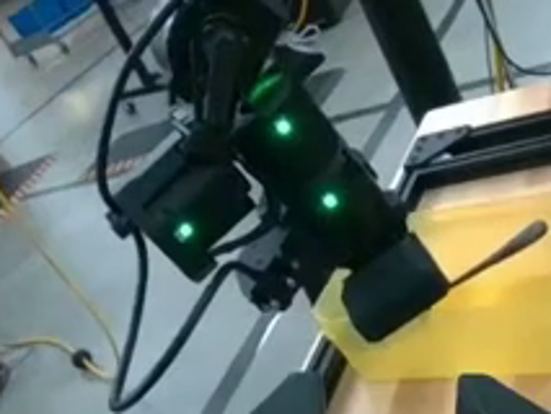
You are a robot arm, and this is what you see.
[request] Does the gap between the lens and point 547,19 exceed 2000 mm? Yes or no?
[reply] yes
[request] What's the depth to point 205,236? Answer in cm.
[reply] around 49.9 cm
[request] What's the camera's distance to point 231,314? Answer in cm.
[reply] around 258.5 cm
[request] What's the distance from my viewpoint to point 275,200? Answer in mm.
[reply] around 525 mm
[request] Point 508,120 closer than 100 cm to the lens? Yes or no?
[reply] yes
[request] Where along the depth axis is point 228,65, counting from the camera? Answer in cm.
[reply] around 46.3 cm
